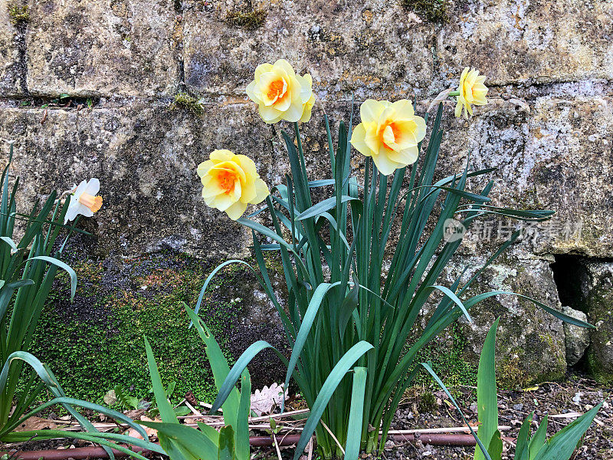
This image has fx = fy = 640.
Teleop here, how wide is the weathered stone block at <518, 319> so I can set the jaws (centimetres)?
Answer: 16.6
How much jaw opening does the hole in stone wall require (centimetres)?
Answer: 4.4
How far is the hole in stone wall from me, looking through this camera (centimetres)?
Answer: 90.3
Give the depth of the weathered stone block at <518, 319> relative to the camera. (Unit: centimetres)
Answer: 84.2
